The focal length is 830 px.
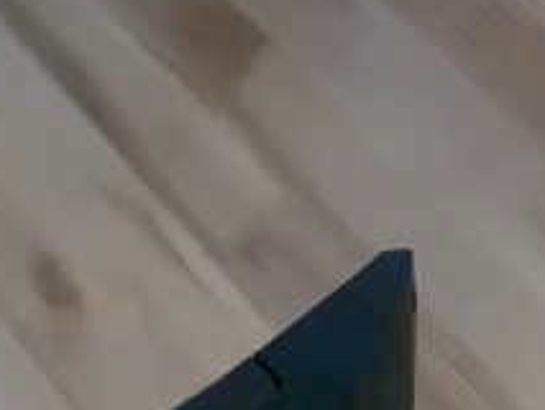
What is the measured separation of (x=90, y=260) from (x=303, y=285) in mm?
108

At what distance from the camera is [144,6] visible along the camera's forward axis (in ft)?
1.331

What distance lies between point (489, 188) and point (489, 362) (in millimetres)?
66

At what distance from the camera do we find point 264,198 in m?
0.362

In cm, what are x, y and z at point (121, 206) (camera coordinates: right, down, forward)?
(-6.5, 0.0, 39.9)

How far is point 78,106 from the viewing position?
1.375 ft

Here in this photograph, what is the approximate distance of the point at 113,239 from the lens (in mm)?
399

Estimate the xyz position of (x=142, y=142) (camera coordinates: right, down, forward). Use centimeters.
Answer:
(-5.6, -2.9, 39.7)

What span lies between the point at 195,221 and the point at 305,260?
0.056m

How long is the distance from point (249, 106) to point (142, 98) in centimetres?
5.7

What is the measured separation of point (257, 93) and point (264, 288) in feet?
0.274

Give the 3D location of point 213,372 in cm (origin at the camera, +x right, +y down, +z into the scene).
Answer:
(-2.2, 6.9, 36.6)

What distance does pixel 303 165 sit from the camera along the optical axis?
1.161 feet

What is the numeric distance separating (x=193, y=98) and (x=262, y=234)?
0.072m

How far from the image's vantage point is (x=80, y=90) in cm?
41.9

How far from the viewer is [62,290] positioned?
0.410 metres

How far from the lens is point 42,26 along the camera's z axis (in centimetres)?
43.6

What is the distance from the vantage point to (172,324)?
1.242 ft
